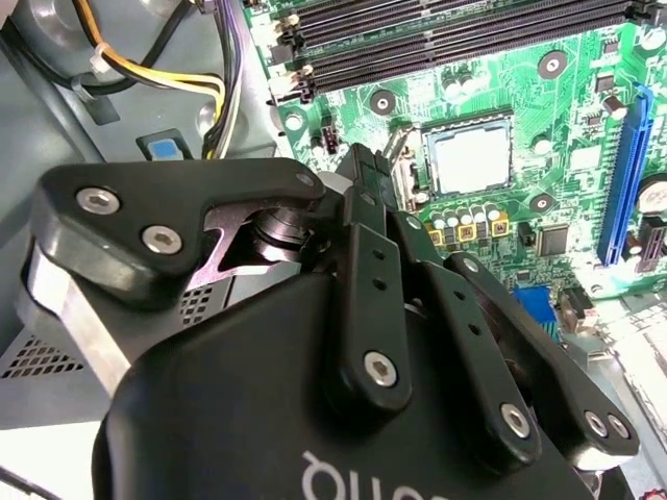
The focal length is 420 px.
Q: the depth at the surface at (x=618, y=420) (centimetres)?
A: ~9.5 cm.
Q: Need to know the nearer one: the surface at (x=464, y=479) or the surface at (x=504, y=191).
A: The surface at (x=464, y=479).
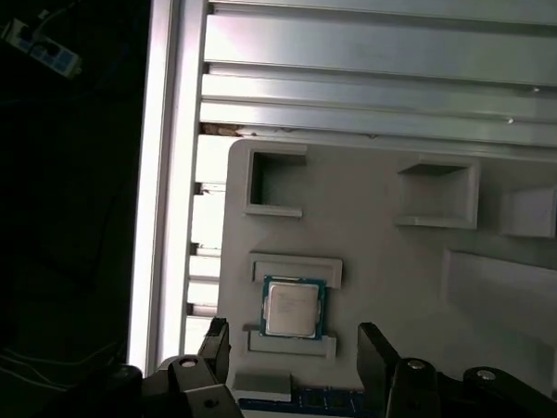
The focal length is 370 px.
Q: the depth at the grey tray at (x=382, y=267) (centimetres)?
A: ~23.3 cm.
